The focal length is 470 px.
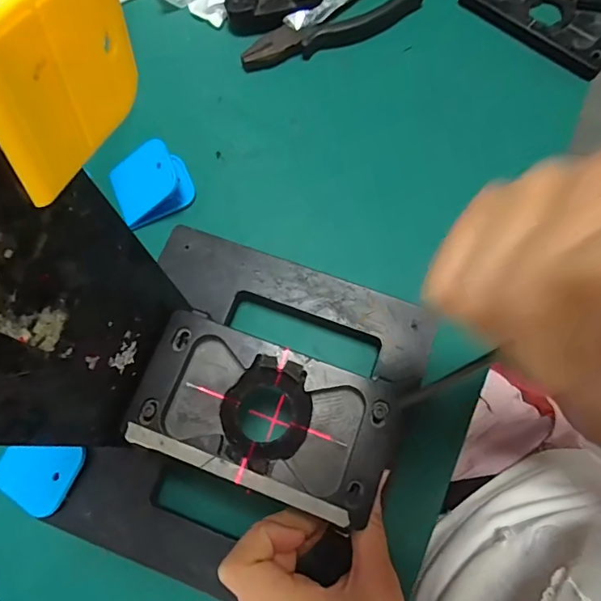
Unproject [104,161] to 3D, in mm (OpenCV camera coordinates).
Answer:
(-147, -104, 351)

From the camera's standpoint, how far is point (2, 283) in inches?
5.20

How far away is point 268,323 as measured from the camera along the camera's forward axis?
319mm

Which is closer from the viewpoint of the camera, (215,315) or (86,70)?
(86,70)

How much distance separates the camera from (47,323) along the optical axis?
0.158 metres

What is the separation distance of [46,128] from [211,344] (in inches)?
5.96

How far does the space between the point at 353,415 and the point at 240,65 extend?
11.61 inches

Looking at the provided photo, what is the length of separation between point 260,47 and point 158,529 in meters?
0.356

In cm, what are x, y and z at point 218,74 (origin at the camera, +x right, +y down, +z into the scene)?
(-6.6, -18.2, 37.7)

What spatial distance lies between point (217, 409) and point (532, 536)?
268 millimetres

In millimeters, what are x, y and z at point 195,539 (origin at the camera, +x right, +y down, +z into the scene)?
(-61, 138, 271)

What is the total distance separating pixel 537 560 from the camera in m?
0.334

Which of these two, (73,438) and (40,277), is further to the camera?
(73,438)

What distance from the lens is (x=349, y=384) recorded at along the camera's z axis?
242 mm

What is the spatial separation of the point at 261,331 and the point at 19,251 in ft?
0.645

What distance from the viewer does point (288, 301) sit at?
309mm

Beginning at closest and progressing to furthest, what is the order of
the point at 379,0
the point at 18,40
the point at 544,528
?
the point at 18,40 < the point at 544,528 < the point at 379,0

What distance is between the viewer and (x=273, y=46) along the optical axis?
1.238ft

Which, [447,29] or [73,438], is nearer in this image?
[73,438]

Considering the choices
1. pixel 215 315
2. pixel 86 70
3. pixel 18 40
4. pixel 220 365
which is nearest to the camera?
pixel 18 40

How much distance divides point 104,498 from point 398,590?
16.7 cm

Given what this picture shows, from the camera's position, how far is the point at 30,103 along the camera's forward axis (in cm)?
11.4

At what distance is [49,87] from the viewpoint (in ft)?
0.392
